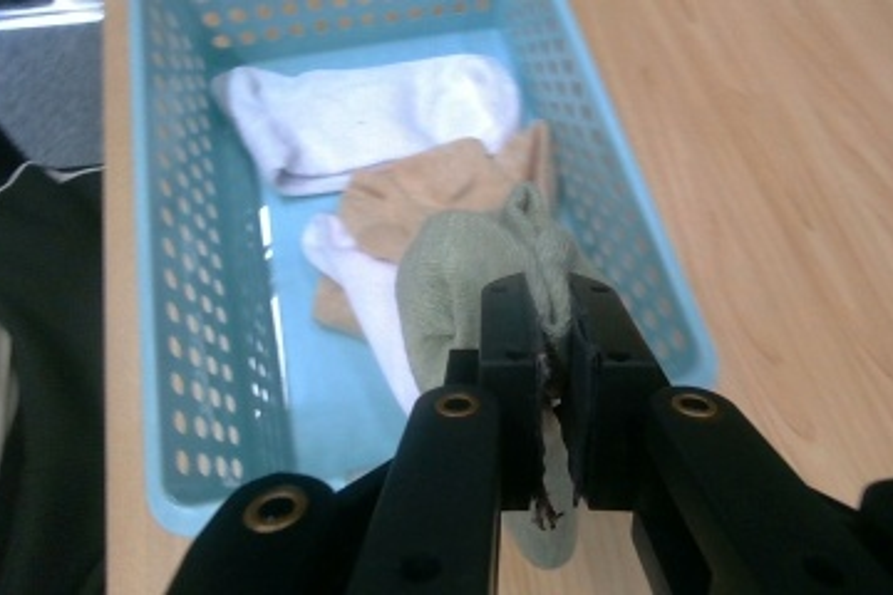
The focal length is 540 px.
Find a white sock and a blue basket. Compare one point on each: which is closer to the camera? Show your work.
White sock: at (328, 122), depth ≈ 32.0 cm
Blue basket: at (269, 400), depth ≈ 27.0 cm
Comparison: 27.0 < 32.0
Answer: blue basket
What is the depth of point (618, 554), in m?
0.258
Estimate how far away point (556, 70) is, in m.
0.292
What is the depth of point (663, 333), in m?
0.237
